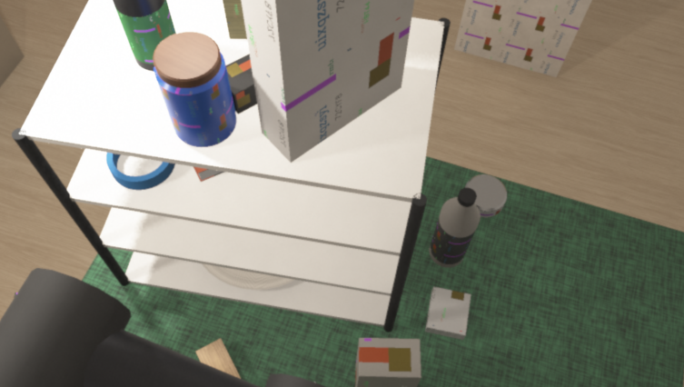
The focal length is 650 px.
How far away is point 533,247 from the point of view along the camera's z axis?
1266mm

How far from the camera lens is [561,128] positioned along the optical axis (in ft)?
7.908

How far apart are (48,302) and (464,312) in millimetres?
758

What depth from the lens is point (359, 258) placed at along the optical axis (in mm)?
1068

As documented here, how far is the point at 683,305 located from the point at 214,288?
88.3 centimetres

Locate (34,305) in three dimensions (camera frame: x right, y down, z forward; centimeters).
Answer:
(-28.4, 10.4, 60.5)

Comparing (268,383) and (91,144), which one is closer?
(268,383)

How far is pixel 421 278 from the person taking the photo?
4.034 ft

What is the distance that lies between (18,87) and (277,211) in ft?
6.355

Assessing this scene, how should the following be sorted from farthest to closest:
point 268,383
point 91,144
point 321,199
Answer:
point 321,199, point 91,144, point 268,383

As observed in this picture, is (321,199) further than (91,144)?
Yes

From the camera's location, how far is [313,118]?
2.473 feet

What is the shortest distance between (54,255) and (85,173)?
130.3 centimetres

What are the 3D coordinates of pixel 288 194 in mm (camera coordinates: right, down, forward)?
(-78, 2, 948)

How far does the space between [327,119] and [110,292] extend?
2.141ft

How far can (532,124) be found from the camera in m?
2.419

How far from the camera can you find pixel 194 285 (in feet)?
3.949

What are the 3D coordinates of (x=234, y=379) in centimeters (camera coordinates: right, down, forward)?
(-11.3, 19.7, 68.8)

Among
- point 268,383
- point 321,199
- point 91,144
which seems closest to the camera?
point 268,383

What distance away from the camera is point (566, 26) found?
2.313 metres

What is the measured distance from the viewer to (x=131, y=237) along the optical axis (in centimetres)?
108.0

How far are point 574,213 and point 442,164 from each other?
0.285 metres
